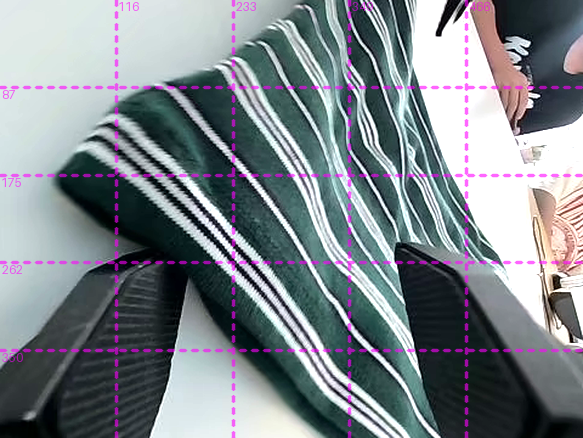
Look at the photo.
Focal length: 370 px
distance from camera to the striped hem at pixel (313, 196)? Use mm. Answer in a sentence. In camera coordinates, the striped hem at pixel (313, 196) has a depth of 122 millimetres.
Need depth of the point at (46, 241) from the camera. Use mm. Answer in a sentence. The z-distance from the camera to the point at (46, 241) is 78 millimetres.
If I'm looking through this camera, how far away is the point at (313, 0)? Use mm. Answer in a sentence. Along the camera's viewing axis, the point at (313, 0) is 149 millimetres out.
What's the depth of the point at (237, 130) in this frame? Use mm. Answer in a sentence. In camera coordinates, the point at (237, 130) has a depth of 97 millimetres.
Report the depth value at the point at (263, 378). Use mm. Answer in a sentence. The camera is separated from the point at (263, 378) by 110 millimetres.
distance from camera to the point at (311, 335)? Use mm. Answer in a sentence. The depth at the point at (311, 335) is 110 millimetres.
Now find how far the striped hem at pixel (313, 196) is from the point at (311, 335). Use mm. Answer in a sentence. Taking depth into account, the point at (311, 335) and the striped hem at pixel (313, 196) are 44 millimetres apart.
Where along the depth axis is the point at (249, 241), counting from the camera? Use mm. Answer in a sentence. The distance between the lens and the point at (249, 241) is 94 millimetres.
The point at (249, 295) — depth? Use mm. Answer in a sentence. The depth of the point at (249, 295) is 93 millimetres.
